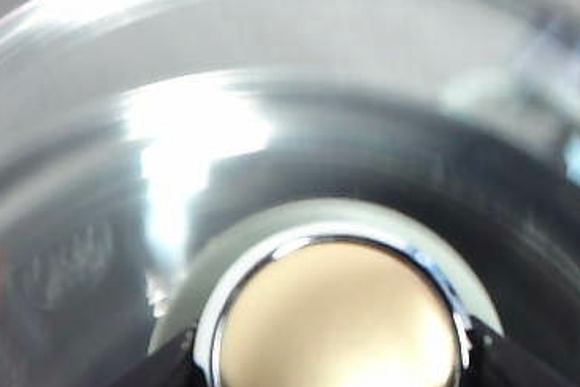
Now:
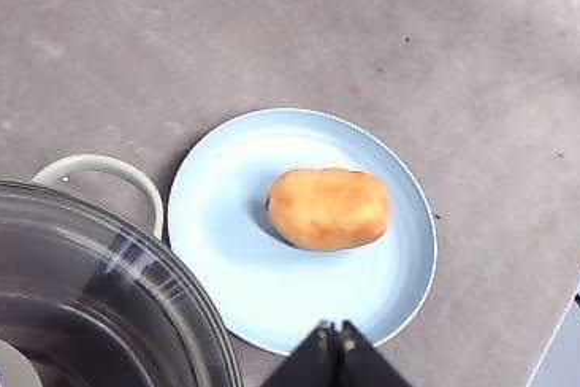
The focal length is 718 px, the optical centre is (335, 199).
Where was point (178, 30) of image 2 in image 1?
out of view
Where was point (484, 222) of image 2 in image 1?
out of view
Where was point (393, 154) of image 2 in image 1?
out of view
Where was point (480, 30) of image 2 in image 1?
out of view
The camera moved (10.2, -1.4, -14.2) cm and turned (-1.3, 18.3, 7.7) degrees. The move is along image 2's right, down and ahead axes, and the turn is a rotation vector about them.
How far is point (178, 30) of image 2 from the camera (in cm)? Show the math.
Match in image 1: out of view, so can't triangulate
Depth by eye: about 60.2 cm
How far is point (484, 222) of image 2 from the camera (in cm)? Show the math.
Match in image 1: out of view, so can't triangulate
Depth by eye: about 59.8 cm
